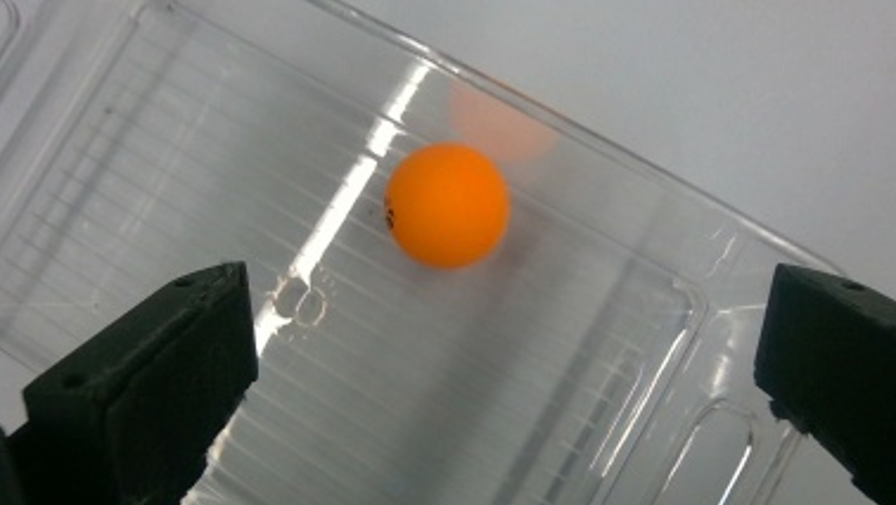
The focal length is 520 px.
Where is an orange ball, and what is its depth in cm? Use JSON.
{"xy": [449, 205], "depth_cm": 15.4}
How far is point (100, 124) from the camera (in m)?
0.211
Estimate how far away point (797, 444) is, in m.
0.173
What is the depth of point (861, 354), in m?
0.070
